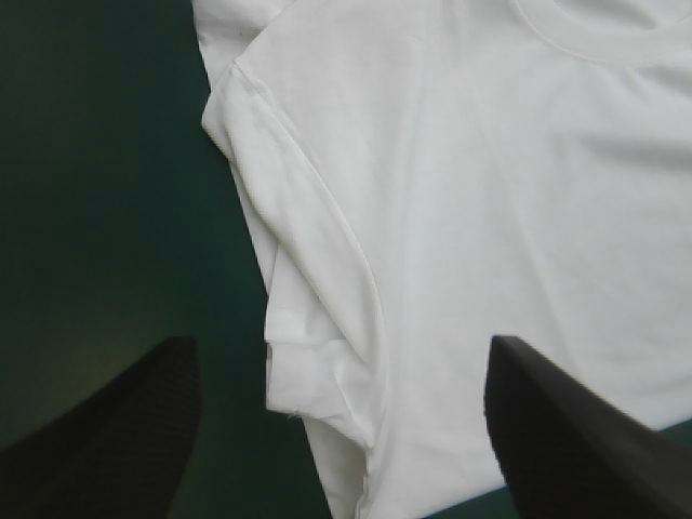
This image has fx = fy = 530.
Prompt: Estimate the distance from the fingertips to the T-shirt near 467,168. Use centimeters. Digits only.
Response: 23.0

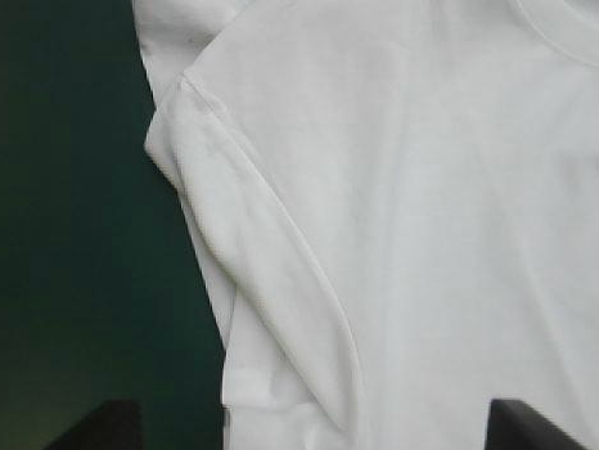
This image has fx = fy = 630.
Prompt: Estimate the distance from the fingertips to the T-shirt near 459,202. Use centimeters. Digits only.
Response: 22.9

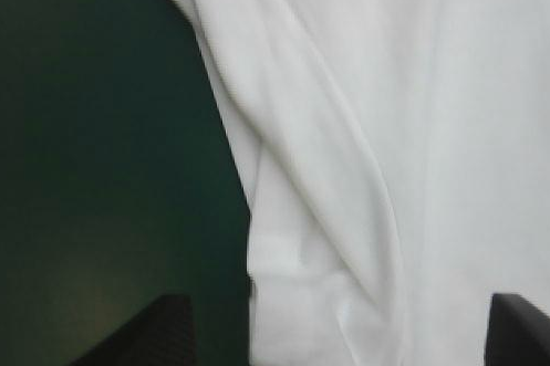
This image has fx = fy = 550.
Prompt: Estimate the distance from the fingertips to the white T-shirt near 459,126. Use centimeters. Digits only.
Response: 15.7

